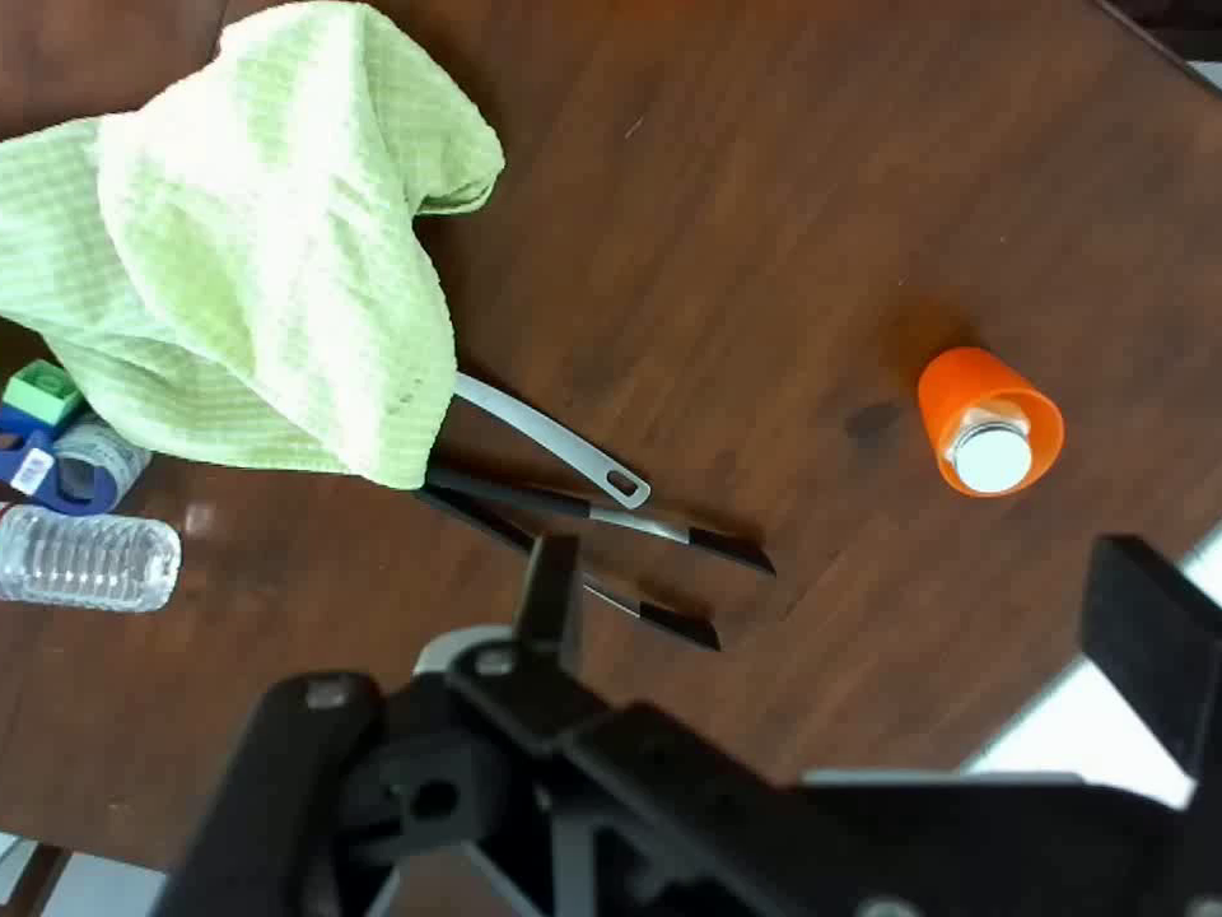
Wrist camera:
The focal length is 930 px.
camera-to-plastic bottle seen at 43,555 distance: 59 cm
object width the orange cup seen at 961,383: 8 cm
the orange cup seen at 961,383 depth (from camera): 58 cm
